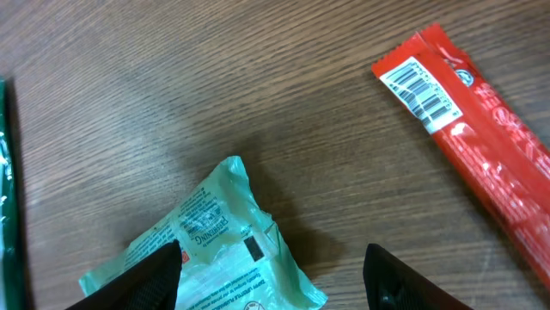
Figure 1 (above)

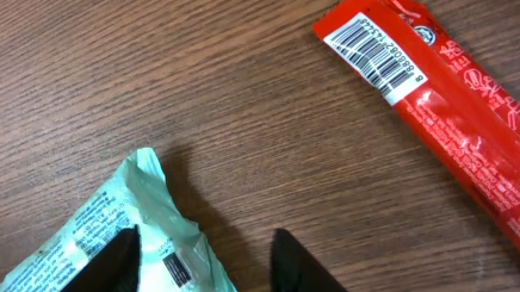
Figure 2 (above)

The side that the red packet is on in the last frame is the right.
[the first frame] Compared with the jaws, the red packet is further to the right in the image.
